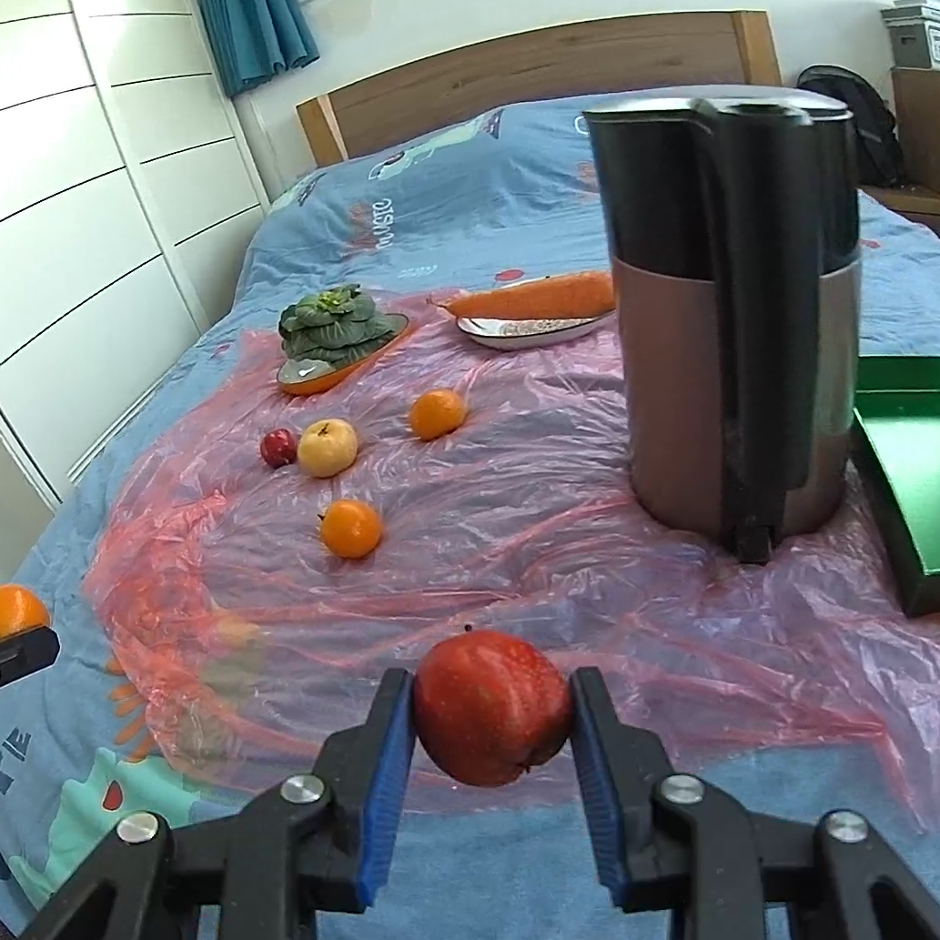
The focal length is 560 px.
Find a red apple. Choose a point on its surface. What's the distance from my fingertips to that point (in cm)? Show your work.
Where the fingertips would meet: pixel (494, 692), depth ≈ 12.9 cm
Red apple: pixel (490, 708), depth ≈ 10.6 cm
Ahead = object depth - fingertip depth = 10.6 - 12.9 = -2.3 cm
Right of the fingertips ≈ -0.1 cm
Down from the fingertips ≈ -0.3 cm
Straight-line distance = √(ahead² + right² + down²) = √((-2.3)² + (-0.1)² + (-0.3)²) = 2.3 cm
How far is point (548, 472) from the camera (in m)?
0.373
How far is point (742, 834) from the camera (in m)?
0.066
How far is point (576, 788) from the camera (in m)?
0.219
